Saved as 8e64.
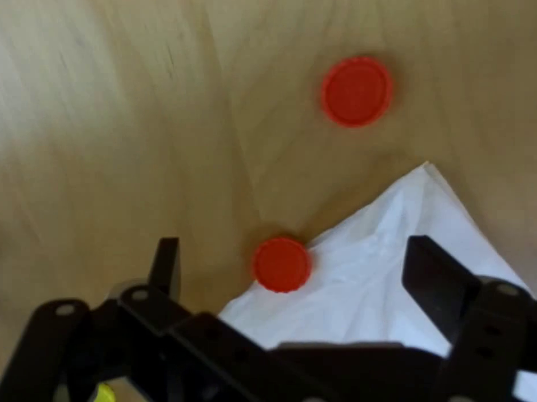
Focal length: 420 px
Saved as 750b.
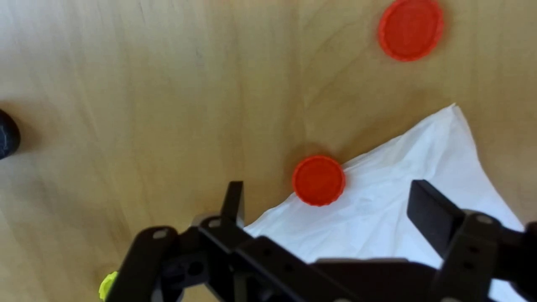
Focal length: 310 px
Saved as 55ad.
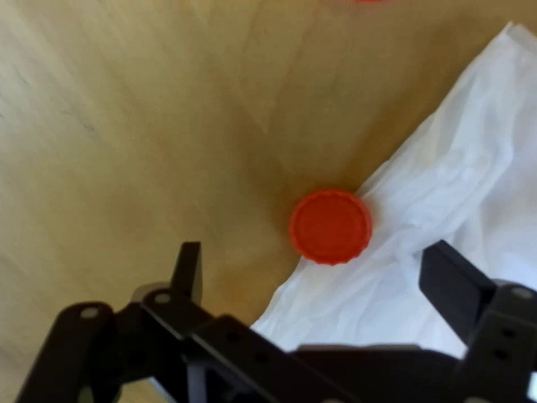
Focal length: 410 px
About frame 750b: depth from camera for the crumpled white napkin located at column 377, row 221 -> Roughly 20.6 centimetres.
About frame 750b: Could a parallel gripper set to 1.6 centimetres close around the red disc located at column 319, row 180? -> Nope.
